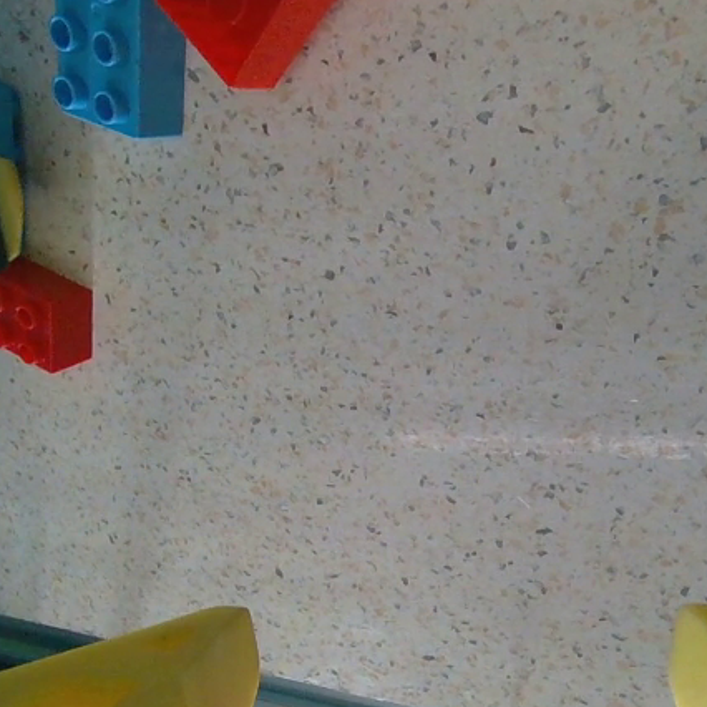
If you rotated the image a half turn, which side of the larger red lego at 248,34 would the blue brick at 120,82 be on, right or left?
A) right B) left
A
Suppose you stand behind the camera facing the same way. Which shoulder, right or left, is the blue brick at 120,82 farther from?
A) right B) left
A
